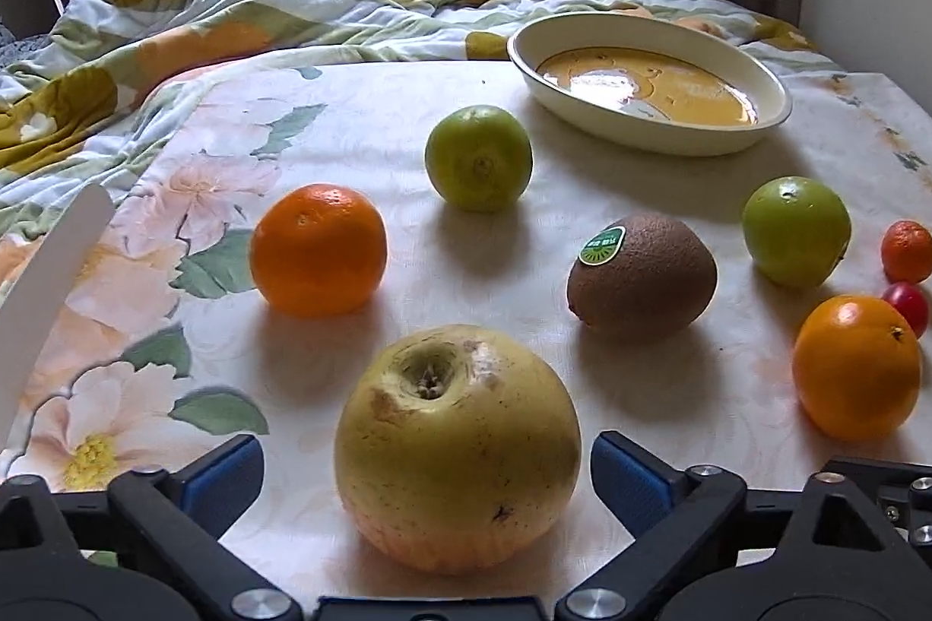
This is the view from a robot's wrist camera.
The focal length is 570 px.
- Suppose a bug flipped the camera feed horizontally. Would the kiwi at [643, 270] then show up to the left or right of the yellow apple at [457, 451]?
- left
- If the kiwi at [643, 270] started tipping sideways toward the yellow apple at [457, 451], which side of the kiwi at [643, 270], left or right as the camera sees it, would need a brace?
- left
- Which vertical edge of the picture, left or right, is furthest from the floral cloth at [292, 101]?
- right
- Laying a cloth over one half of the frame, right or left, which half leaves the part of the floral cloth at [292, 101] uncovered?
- right
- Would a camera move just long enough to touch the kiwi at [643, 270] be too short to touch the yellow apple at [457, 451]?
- no
